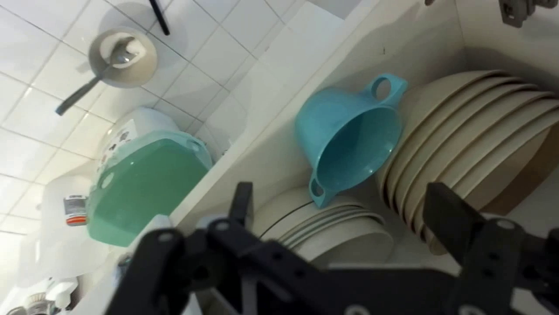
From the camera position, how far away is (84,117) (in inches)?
28.49

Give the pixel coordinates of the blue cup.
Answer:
[343, 131]

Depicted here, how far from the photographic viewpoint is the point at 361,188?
0.373 meters

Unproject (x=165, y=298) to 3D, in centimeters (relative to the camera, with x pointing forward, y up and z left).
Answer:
(8.5, -3.7, 3.1)

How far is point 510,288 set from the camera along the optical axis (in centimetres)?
7.9

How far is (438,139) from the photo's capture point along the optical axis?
0.295 m

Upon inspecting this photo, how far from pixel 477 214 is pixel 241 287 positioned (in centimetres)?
9.5

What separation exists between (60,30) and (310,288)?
2.373ft

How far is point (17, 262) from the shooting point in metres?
0.872

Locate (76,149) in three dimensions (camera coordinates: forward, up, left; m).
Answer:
(0.762, 0.021, 0.486)

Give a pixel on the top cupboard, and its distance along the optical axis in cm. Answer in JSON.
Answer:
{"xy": [415, 35], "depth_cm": 32.3}

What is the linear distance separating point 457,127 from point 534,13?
111 millimetres

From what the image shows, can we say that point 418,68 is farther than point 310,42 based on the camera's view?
No

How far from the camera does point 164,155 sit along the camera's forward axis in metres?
0.624

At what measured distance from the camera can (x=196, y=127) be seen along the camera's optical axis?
0.889 meters

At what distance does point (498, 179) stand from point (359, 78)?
22.2 centimetres

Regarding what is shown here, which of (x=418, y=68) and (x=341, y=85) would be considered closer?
(x=341, y=85)

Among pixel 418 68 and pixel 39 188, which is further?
pixel 39 188

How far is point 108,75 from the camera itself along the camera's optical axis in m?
0.647
